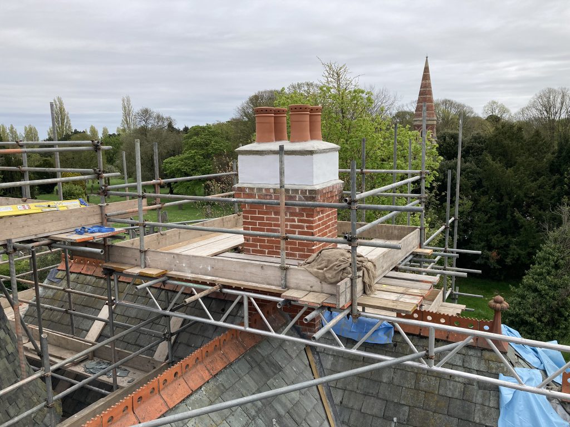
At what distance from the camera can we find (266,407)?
6.03 metres

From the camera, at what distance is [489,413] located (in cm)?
583

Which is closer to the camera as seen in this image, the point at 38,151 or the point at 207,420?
the point at 207,420

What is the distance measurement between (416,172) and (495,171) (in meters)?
24.4

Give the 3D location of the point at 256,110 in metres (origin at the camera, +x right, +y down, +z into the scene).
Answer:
(-0.43, -1.56, 7.07)

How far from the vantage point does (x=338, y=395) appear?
682 cm

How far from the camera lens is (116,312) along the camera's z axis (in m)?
9.00

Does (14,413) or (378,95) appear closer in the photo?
(14,413)

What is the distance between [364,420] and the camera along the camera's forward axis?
6.42 meters

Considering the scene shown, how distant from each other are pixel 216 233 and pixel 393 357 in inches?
157

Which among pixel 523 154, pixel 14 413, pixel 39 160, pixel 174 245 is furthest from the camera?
pixel 39 160

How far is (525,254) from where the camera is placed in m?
27.0

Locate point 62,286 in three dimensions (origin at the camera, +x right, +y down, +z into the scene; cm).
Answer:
(-484, 159, 1018)

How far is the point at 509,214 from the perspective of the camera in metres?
28.8

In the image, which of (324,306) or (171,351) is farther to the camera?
(171,351)

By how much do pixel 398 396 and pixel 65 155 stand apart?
43.2 meters

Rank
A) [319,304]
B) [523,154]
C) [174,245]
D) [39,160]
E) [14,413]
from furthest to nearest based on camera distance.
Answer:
[39,160] > [523,154] > [174,245] > [14,413] > [319,304]

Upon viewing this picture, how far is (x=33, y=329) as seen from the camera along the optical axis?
32.2ft

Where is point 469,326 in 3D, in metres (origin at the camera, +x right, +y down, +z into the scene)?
(2.46, 1.51, 6.25)

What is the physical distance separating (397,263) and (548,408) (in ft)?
8.42

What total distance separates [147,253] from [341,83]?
1796cm

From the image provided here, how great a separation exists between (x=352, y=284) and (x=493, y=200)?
27.2m

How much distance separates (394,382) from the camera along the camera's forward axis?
259 inches
